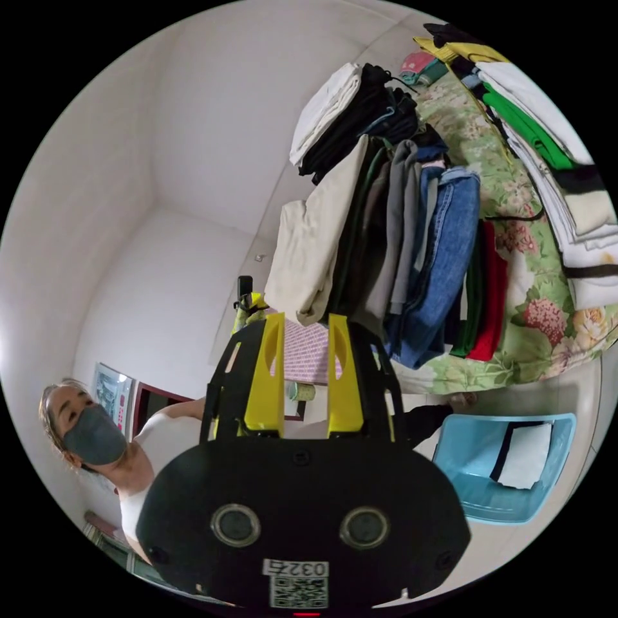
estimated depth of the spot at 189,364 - 160 centimetres
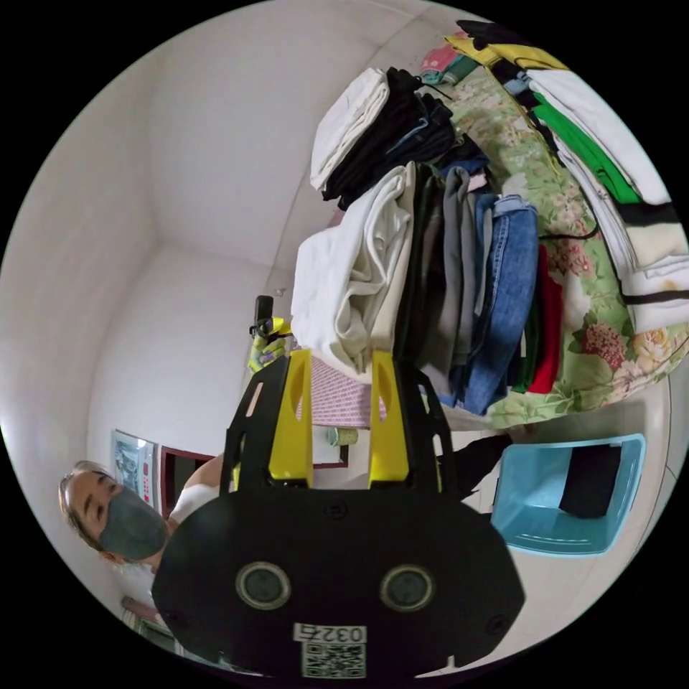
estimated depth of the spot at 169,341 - 153 centimetres
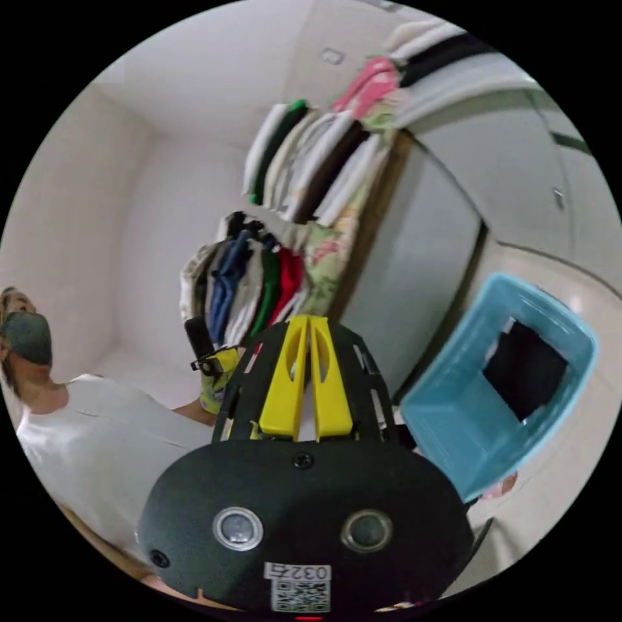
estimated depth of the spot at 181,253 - 162 centimetres
